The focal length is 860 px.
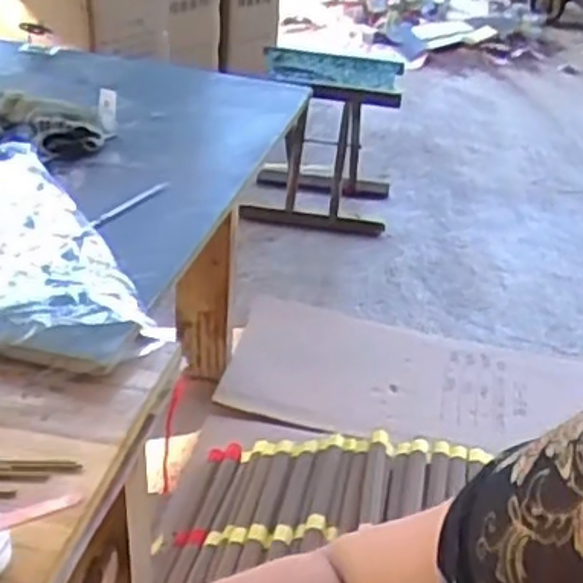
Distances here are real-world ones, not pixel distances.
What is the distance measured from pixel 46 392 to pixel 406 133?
5.793ft

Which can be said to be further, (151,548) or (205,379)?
(205,379)

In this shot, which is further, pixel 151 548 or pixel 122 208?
pixel 151 548

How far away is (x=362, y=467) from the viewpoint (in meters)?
1.021

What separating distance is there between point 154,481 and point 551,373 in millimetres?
646

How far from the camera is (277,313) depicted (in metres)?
1.423

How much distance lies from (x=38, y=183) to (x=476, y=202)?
1.269 metres

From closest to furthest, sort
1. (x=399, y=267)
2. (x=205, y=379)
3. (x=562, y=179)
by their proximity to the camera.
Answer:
(x=205, y=379), (x=399, y=267), (x=562, y=179)

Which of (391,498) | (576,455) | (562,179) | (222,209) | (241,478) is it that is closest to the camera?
(576,455)

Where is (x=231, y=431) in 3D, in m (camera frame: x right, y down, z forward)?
(-0.084, 0.194, 1.195)

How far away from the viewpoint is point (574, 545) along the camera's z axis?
231 mm

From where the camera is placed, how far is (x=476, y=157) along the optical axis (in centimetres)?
215.4

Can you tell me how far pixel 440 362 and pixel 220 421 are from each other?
1.243 feet

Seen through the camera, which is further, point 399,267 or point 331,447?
point 399,267

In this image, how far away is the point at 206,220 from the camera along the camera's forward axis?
809 mm

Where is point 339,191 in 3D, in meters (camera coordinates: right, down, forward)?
(0.102, -0.213, 1.821)

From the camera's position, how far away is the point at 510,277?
1.674 metres

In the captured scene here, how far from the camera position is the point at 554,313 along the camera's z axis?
5.166 feet

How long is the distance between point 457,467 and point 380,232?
793 millimetres

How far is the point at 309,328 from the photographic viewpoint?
1.408m

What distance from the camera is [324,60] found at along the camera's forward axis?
67.06 inches

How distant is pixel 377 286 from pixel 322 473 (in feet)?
1.912

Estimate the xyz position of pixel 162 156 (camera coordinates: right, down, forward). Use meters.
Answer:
(-0.148, -0.155, 0.979)
